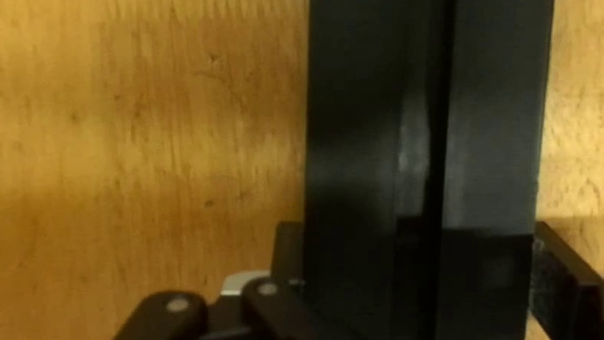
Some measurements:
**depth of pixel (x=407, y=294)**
160 mm

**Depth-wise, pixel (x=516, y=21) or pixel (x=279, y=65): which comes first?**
Pixel (x=516, y=21)

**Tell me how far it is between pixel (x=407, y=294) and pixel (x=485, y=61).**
68 mm

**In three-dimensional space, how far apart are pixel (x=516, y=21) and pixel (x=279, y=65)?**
66 mm

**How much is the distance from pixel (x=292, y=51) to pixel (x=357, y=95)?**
33 mm

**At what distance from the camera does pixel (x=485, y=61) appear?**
142 mm

